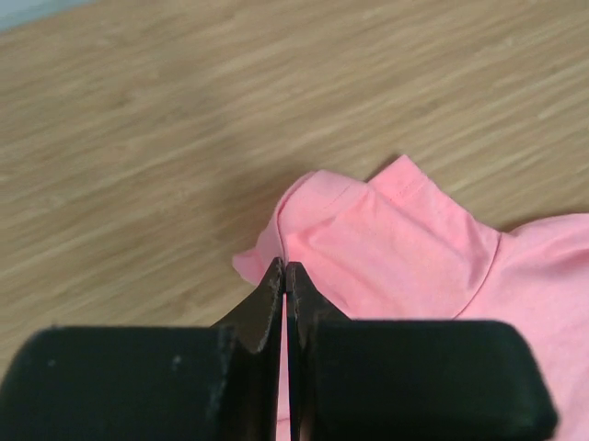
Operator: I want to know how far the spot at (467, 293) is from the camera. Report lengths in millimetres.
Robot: Roughly 217 millimetres.
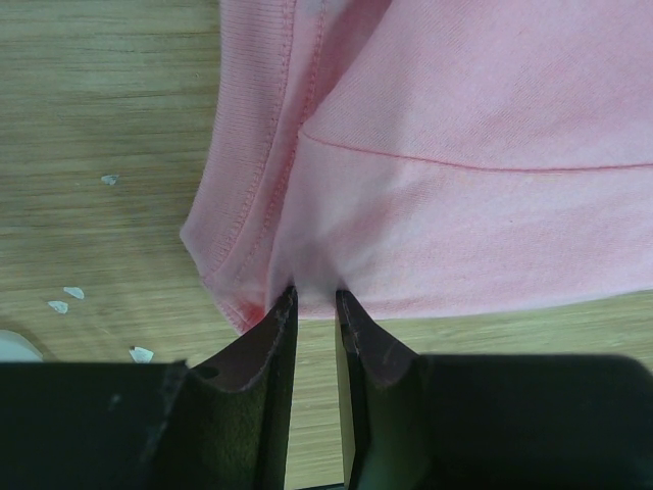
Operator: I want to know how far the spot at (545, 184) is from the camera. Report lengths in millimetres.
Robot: Roughly 129 millimetres.
